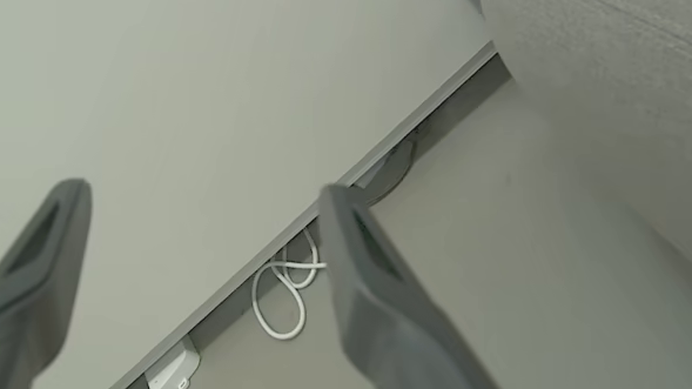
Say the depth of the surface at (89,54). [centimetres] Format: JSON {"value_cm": 59}
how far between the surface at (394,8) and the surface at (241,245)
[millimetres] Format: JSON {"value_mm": 366}
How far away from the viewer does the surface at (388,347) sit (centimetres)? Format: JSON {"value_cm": 8}
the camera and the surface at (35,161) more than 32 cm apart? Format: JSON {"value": true}
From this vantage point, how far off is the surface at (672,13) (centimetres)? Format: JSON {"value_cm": 26}
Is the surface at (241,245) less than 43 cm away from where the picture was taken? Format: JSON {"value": false}
